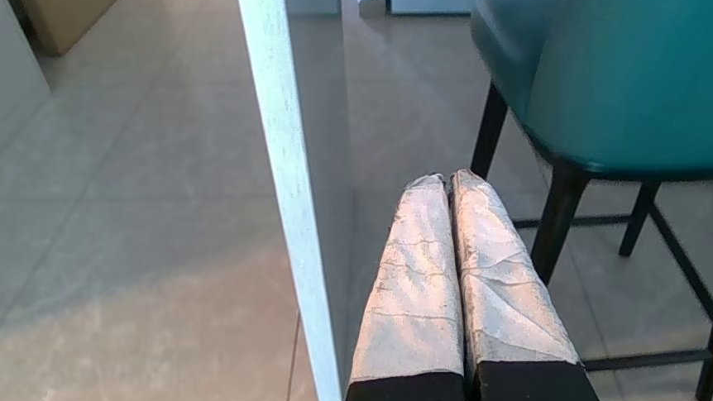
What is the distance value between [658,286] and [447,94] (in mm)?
928

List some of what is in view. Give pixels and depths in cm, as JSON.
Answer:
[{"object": "teal stool", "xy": [703, 48], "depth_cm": 44.2}]

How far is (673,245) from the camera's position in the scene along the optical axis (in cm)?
97.0

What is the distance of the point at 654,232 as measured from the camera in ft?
4.113

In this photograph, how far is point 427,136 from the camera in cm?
160.5

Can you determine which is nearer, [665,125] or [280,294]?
[665,125]

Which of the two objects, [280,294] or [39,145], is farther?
[39,145]

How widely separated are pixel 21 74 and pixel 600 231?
174.3 cm

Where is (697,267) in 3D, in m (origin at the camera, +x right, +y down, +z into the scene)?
(0.783, 0.153, 1.166)

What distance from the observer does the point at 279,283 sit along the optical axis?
1.195 meters

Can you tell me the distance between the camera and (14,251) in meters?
1.306

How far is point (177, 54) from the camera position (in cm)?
207.4

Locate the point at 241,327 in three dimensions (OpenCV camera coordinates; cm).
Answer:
(-23.1, 26.0, 110.6)

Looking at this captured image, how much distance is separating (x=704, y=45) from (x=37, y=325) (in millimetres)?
1242

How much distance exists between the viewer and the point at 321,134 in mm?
729

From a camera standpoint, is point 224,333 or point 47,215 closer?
point 224,333

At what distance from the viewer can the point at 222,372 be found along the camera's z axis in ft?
3.384

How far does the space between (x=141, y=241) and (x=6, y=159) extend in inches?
23.33
